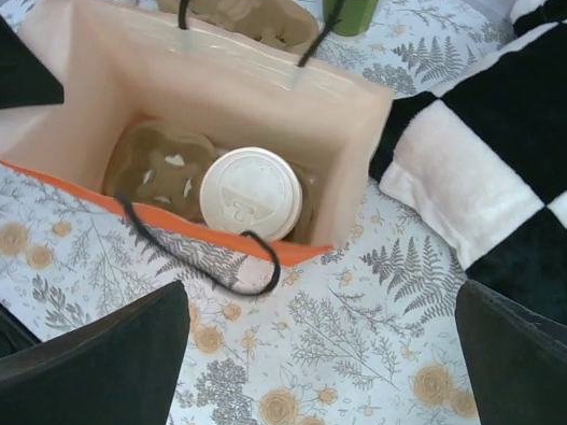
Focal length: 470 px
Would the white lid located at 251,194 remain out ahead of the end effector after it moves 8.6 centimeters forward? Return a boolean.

true

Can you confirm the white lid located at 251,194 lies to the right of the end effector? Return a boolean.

false

